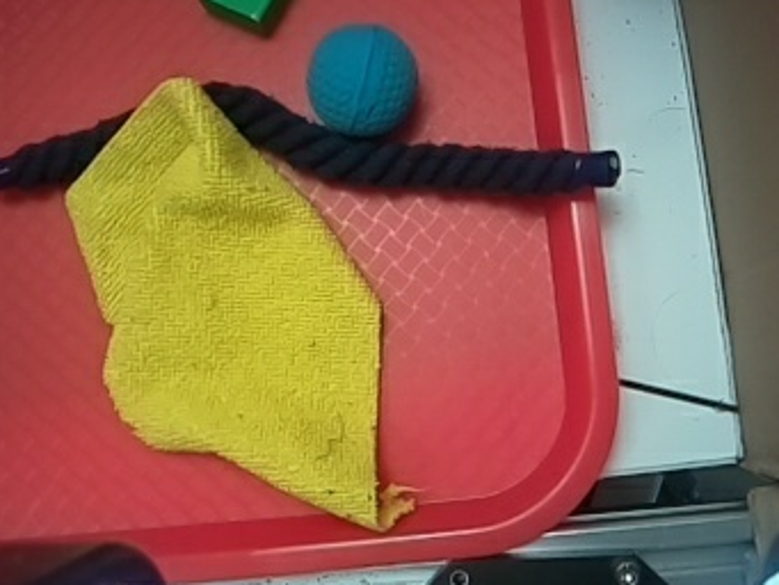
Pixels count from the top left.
the blue ball @ 364,78 width estimate: 3.9 centimeters.
viewer distance to the blue ball @ 364,78: 26.5 centimeters.
